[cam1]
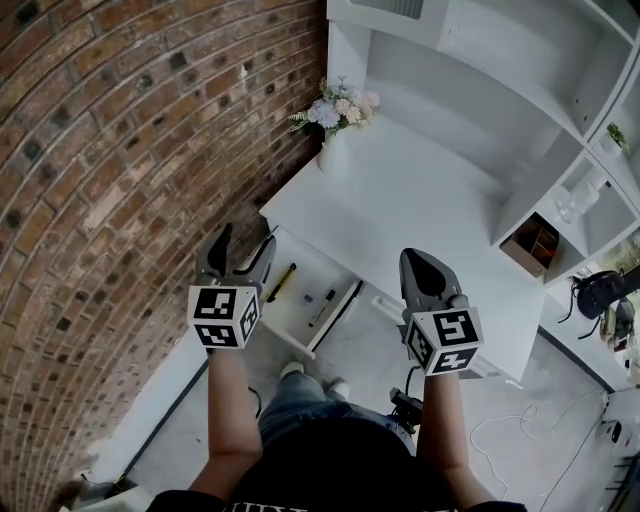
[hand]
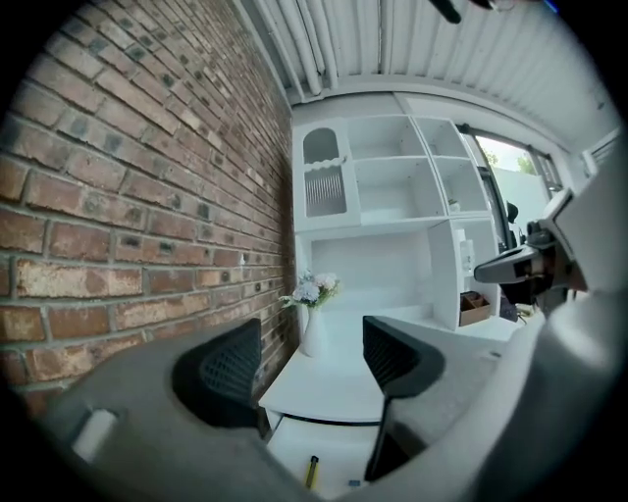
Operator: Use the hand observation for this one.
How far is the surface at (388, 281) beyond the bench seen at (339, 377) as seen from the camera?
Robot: Roughly 48.6 cm.
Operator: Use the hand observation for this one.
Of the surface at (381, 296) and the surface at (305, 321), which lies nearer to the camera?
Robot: The surface at (305, 321).
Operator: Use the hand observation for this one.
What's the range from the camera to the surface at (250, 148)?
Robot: 54.3 cm from the camera.
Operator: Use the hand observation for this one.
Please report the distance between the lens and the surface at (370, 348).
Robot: Roughly 7.3 cm.
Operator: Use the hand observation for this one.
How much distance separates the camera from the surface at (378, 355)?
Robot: The depth is 6.4 cm.
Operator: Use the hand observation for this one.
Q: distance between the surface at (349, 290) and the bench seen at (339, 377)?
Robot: Straight line: 56.6 cm.
